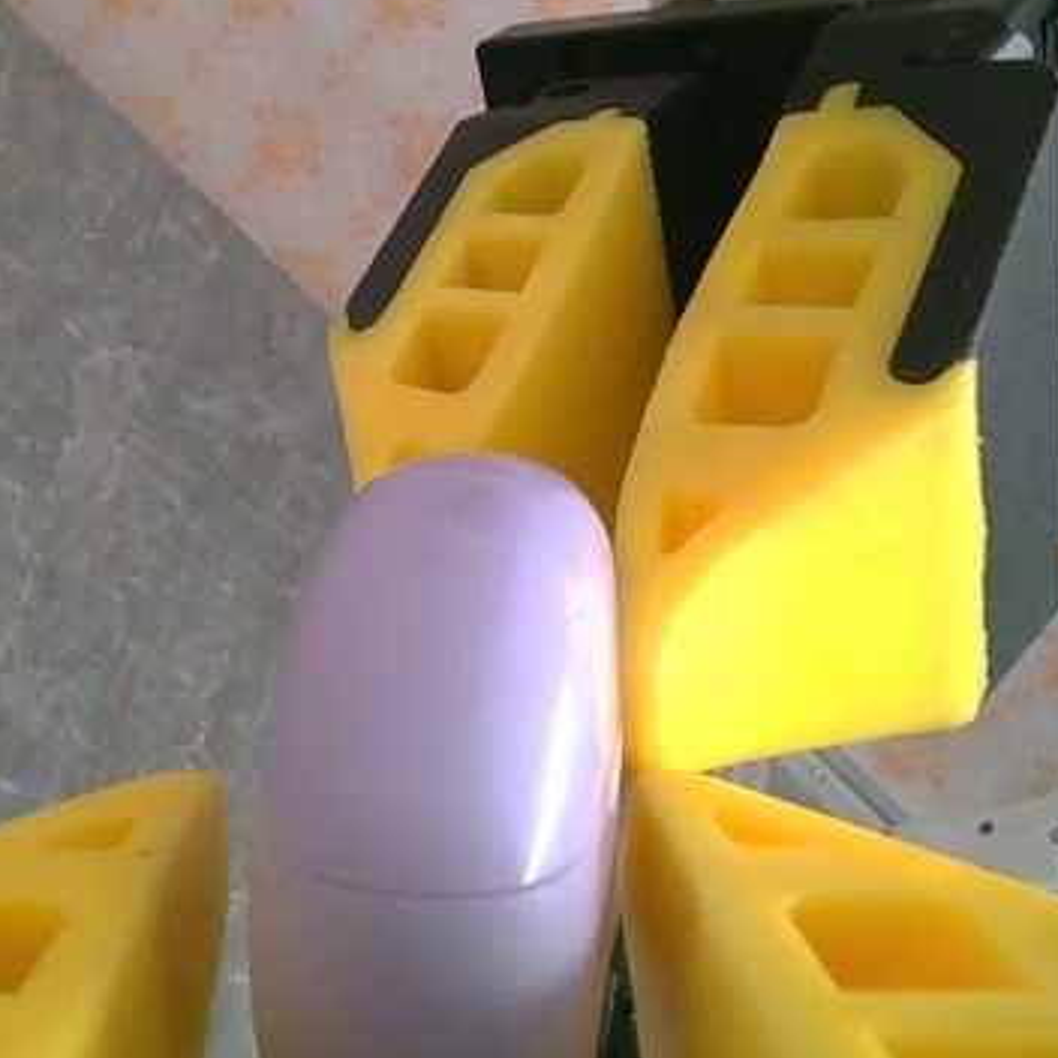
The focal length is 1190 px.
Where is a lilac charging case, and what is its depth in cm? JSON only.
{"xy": [431, 912], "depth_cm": 6.8}
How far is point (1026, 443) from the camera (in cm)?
10.1
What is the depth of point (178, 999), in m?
0.075
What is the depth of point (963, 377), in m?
0.088
